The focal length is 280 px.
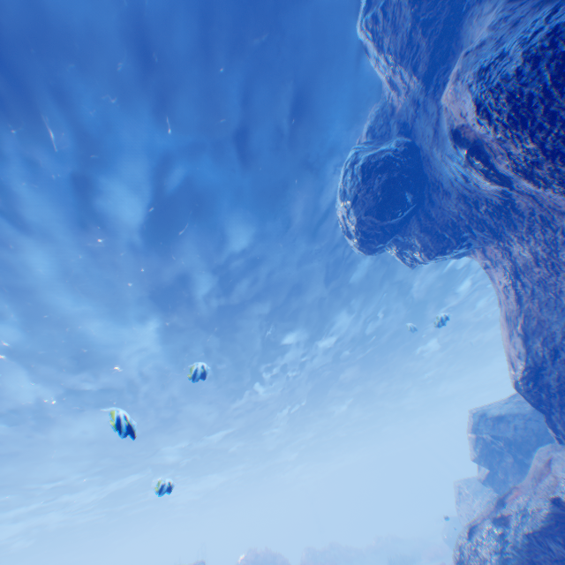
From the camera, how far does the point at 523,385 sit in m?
6.43

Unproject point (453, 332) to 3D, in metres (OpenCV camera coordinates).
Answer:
(15.47, 4.52, 25.58)

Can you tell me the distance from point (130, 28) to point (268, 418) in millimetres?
27644

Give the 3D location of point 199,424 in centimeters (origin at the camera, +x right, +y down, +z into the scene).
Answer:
(-662, 1136, 2264)

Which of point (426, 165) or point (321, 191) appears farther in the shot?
point (321, 191)

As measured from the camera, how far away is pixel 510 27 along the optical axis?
13.3 ft

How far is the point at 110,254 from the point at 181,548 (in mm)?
105092

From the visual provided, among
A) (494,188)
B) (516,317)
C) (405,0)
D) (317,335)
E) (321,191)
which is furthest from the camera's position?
(317,335)

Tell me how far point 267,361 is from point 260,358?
0.75 meters

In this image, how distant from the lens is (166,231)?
32.7ft

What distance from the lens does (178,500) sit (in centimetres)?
3869

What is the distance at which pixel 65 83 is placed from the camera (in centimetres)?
656

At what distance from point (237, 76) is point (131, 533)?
62307mm

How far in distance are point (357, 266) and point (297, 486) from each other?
68509 mm

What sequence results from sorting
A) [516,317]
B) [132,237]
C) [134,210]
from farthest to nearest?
1. [132,237]
2. [134,210]
3. [516,317]

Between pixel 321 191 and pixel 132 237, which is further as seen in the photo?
pixel 321 191

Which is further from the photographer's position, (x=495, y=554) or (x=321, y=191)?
(x=321, y=191)

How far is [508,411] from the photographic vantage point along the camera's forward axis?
9.73 meters

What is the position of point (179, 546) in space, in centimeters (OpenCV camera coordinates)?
(-2740, 7043, 7525)

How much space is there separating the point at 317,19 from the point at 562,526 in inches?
481

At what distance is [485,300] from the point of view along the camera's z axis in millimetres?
22797

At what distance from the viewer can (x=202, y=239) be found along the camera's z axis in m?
10.6

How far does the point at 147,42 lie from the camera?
6.50 m
